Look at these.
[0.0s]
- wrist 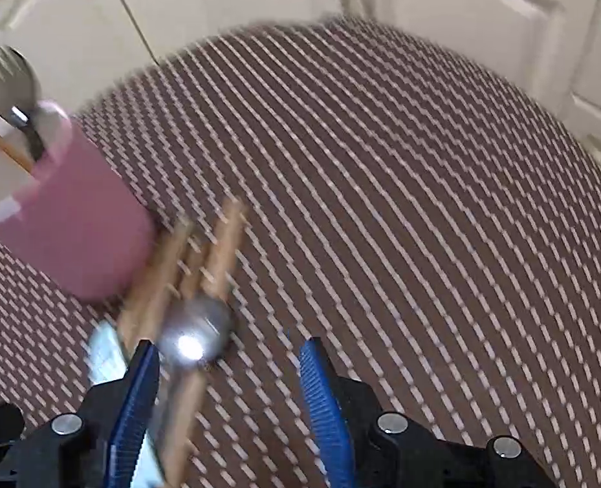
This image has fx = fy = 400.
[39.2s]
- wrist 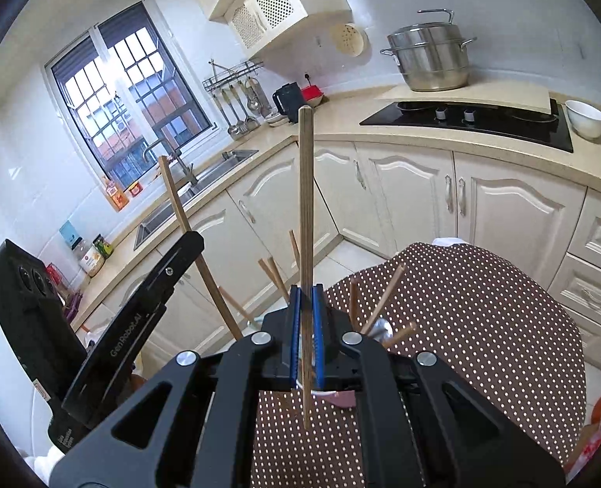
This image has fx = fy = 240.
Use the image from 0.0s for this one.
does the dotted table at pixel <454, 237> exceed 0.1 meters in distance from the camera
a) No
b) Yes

b)

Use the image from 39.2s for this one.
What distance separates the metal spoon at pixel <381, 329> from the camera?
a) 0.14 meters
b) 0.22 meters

b)

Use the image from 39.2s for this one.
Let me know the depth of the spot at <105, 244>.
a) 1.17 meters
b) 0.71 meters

a)

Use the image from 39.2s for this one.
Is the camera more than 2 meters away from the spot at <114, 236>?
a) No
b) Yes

a)

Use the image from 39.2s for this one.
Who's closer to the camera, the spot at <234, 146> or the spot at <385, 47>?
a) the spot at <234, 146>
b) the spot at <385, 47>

b)

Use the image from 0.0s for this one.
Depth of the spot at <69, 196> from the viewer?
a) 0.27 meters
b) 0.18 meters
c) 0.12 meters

b)

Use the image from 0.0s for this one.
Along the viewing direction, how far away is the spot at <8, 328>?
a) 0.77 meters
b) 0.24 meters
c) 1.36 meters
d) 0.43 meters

b)

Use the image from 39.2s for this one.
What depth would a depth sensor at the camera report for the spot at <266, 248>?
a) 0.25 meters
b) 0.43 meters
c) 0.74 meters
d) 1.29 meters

d)

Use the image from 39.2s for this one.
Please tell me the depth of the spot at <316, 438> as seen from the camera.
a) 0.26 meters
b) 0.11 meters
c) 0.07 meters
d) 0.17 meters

a)

